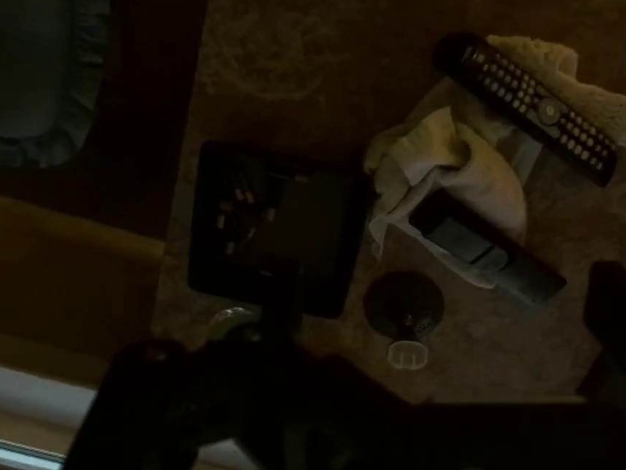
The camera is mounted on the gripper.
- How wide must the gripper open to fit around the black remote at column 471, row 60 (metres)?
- About 0.046 metres.
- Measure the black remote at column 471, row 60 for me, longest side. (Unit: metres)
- About 0.213 metres.
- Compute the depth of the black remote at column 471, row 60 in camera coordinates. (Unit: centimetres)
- About 47.6 centimetres.
